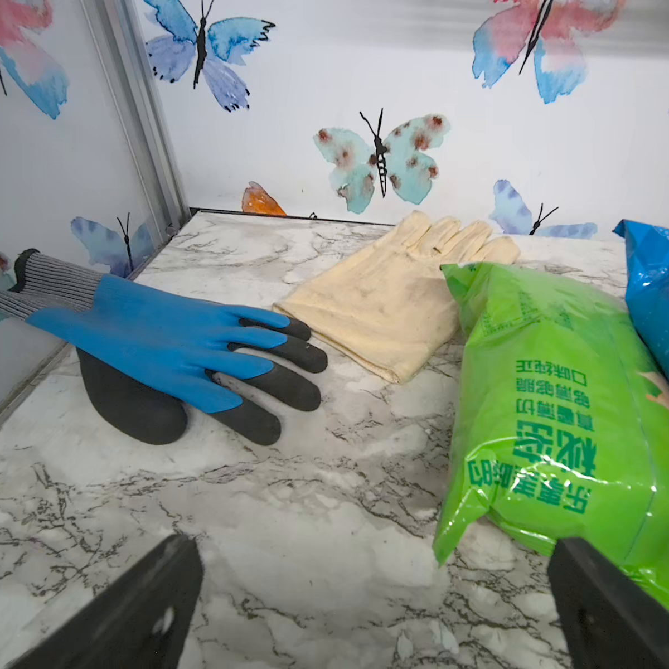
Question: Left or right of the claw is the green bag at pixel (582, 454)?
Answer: Right

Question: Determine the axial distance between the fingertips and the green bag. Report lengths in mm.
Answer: 52mm

